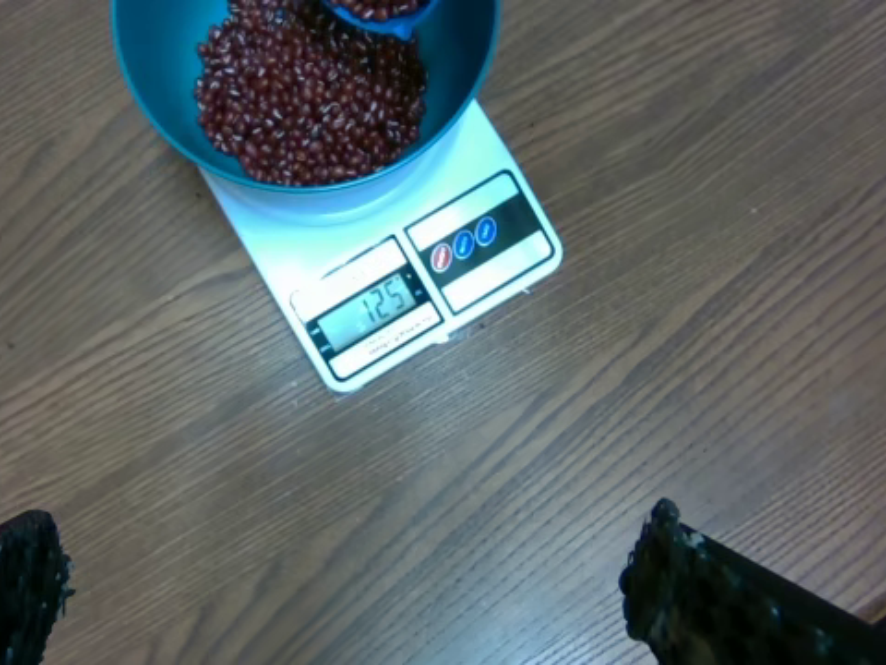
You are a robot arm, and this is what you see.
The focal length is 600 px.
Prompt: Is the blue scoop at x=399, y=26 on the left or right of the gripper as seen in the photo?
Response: I'm going with right.

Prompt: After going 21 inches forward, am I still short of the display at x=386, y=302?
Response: no

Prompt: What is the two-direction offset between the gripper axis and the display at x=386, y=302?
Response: You'd move 0.6 inches right and 2.3 inches down.

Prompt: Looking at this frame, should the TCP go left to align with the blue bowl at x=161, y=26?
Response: yes

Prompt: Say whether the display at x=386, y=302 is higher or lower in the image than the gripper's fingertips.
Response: The display at x=386, y=302 is higher in the image.

